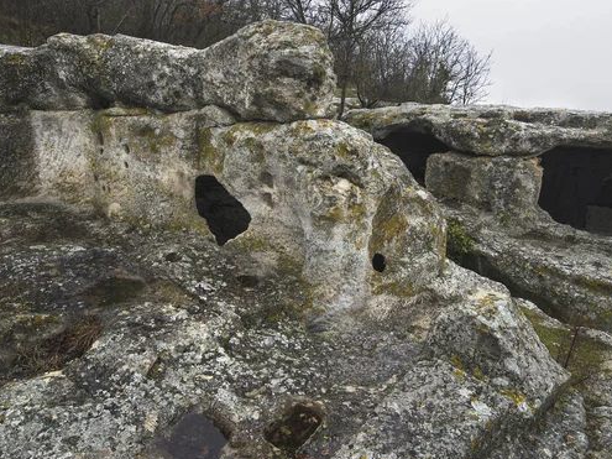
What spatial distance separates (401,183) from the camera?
5.58m

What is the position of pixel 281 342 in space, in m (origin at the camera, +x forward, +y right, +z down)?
(4.30, -0.22, 1.02)

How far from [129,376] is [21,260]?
238cm

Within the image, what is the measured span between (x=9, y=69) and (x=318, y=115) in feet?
14.0

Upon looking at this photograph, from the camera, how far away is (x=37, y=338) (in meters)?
4.00

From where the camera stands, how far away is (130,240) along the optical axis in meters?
5.82

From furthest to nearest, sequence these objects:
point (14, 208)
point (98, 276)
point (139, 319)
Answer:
1. point (14, 208)
2. point (98, 276)
3. point (139, 319)

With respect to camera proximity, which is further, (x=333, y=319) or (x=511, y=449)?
(x=333, y=319)

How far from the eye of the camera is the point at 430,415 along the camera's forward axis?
11.1 feet

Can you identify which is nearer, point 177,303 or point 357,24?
point 177,303

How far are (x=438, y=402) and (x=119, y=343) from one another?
2552 mm

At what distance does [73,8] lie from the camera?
1193cm

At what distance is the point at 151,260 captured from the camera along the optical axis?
5281 mm

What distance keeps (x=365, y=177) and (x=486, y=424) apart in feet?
8.33

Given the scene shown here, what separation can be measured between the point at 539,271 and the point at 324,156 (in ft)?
15.8

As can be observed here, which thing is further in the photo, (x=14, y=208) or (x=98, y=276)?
(x=14, y=208)

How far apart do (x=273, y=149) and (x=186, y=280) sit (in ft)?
5.44

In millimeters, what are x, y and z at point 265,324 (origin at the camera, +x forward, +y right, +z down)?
(4539, -391, 913)

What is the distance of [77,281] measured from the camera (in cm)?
484

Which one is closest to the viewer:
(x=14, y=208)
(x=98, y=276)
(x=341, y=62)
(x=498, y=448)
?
(x=498, y=448)

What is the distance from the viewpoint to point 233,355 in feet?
13.2

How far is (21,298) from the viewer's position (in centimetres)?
444

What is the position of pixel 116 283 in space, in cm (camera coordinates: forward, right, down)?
(490, -196, 56)
